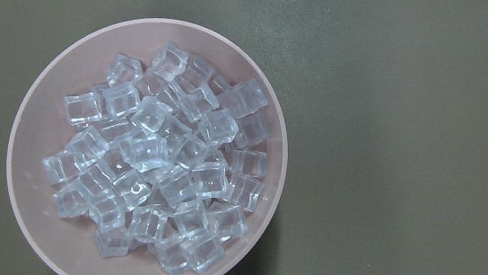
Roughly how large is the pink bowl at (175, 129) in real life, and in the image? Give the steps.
Physical size ≈ 19.9 cm
Endpoints: (45, 261), (248, 57)
Apparent size = sqrt((248 - 45)^2 + (261 - 57)^2) = 288 px
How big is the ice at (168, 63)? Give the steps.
Physical size ≈ 2.8 cm
Endpoints: (160, 75), (179, 48)
Apparent size = sqrt((179 - 160)^2 + (75 - 48)^2) = 33 px
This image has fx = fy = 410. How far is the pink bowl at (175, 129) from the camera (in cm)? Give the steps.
Distance from the camera = focal length * physical size / apparent size = 410 * 19.9 / 288 = 28.3 cm
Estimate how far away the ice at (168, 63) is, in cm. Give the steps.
Distance from the camera = focal length * physical size / apparent size = 410 * 2.8 / 33 = 34.8 cm
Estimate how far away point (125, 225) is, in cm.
32.6
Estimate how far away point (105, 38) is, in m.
0.320
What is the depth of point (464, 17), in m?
0.406
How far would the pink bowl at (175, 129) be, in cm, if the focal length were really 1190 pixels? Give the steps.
Distance from the camera = focal length * physical size / apparent size = 1190 * 19.9 / 288 = 82.2 cm
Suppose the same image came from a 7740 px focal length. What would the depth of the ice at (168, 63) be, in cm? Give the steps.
Distance from the camera = focal length * physical size / apparent size = 7740 * 2.8 / 33 = 656.7 cm
